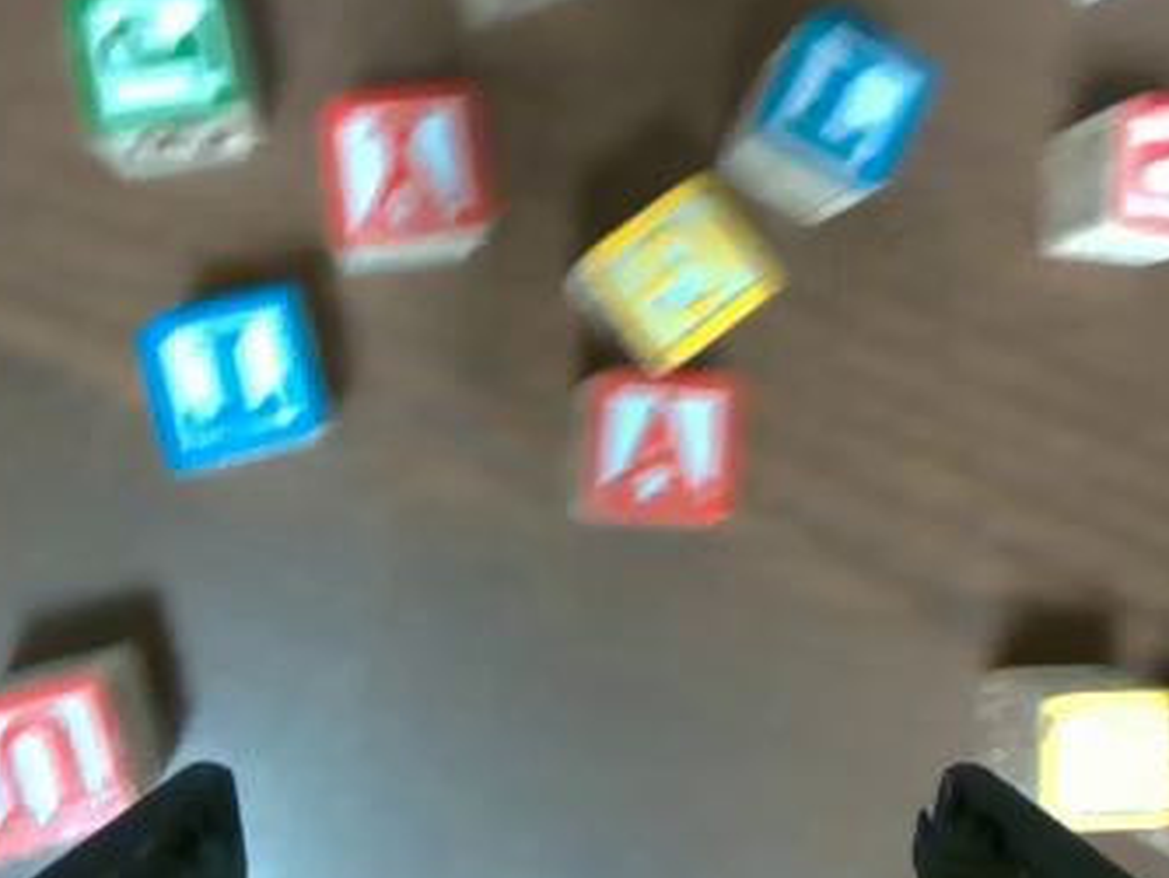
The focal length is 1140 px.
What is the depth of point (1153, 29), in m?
0.29
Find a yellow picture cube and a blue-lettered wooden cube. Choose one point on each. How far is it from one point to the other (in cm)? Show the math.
Yellow picture cube: at (673, 281), depth ~ 23.7 cm
Blue-lettered wooden cube: at (229, 351), depth ~ 22.4 cm
Difference in the image plane ~ 9.0 cm
Depth difference = 23.7 - 22.4 = 1.3 cm
Straight-line distance = sqrt(difference in the image plane**2 + depth difference**2) = sqrt(9.0**2 + 1.3**2) = 9.1 cm
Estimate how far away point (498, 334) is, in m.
0.26
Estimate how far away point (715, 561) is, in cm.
26.8
